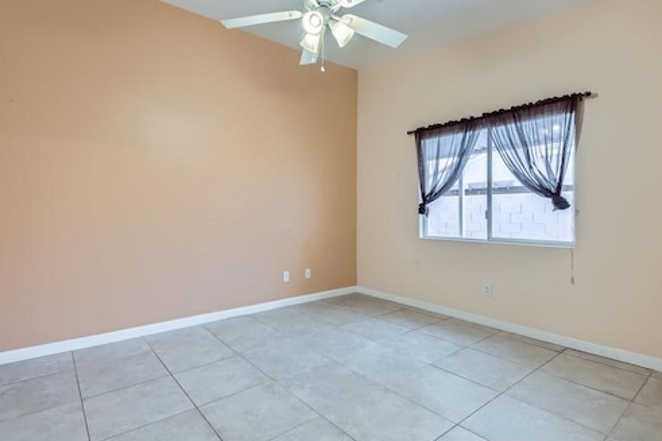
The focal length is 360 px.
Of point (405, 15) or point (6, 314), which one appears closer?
point (6, 314)

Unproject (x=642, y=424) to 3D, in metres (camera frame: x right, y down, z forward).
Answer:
(1.83, 1.20, 2.19)

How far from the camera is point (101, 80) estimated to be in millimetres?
3121

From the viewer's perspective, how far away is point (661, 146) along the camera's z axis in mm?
2917

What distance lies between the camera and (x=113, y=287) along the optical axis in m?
3.26

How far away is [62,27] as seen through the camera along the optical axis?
2.92 metres

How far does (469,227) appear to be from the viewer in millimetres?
4085

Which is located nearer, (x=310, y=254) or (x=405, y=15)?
(x=405, y=15)

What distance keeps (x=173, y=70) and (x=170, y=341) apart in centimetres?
266

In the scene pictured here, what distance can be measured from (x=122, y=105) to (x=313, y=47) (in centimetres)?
191

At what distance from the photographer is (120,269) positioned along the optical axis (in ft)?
10.8

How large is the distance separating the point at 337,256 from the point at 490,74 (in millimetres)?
2906

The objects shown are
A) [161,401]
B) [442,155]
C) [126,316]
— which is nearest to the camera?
[161,401]

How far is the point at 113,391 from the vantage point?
241 cm

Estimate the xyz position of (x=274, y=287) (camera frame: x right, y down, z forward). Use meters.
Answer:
(-0.70, 0.82, 4.39)

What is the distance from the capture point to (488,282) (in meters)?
3.92

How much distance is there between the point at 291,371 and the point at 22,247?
2.40 metres

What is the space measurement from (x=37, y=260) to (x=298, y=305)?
8.93 ft

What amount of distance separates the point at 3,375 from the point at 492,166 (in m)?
4.68

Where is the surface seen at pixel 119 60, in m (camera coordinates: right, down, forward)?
(-1.97, -1.49, 3.20)

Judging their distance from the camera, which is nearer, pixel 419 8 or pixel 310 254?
pixel 419 8

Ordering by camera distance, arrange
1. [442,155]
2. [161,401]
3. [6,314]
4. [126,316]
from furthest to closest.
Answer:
[442,155] > [126,316] > [6,314] > [161,401]

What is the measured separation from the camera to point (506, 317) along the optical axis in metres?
3.79
